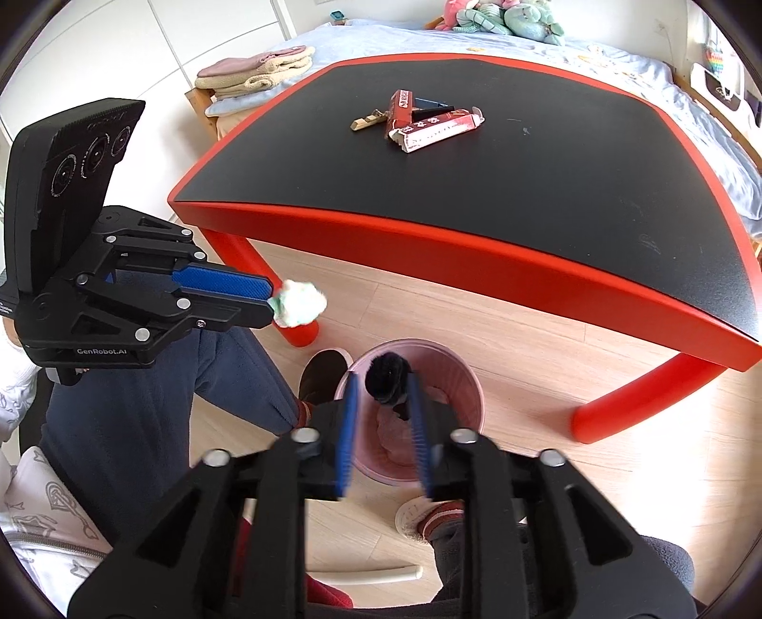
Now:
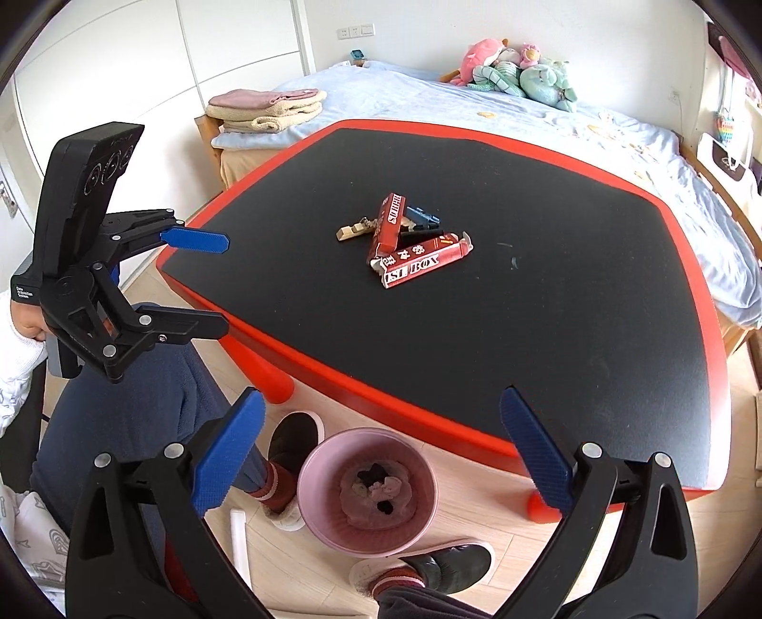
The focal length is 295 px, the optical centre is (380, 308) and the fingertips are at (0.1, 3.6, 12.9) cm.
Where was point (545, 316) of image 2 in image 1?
[567, 166]
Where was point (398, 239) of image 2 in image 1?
[412, 116]
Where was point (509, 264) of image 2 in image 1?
[521, 132]
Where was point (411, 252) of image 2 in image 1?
[426, 122]
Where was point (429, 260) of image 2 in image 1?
[446, 128]
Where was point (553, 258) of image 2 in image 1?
[562, 130]
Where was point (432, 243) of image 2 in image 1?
[445, 115]
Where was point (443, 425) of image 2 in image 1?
[507, 251]
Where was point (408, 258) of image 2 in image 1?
[425, 126]
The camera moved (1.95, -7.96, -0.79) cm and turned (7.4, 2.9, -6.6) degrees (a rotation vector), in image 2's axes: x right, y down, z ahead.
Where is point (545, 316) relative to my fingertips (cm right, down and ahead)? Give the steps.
Same point in image 1: (567, 166)
Lens distortion: too large to triangulate
Estimated depth ≈ 21.1 cm
Right of the camera ≈ 13.3 cm
Down from the camera ≈ 0.6 cm
From the fingertips = (right, down, depth) - fingertips = (13.3, 0.6, 21.1) - (0.1, 3.6, 12.9) = (13.2, -3.0, 8.2) cm
Between the fingers? no
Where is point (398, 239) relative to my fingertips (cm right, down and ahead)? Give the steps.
Same point in image 1: (412, 116)
Lens distortion: too large to triangulate
Estimated depth ≈ 26.1 cm
Right of the camera ≈ 1.6 cm
Down from the camera ≈ -6.3 cm
From the fingertips = (right, down, depth) - fingertips = (1.6, -6.3, 26.1) - (0.1, 3.6, 12.9) = (1.5, -9.9, 13.2) cm
Between the fingers? no
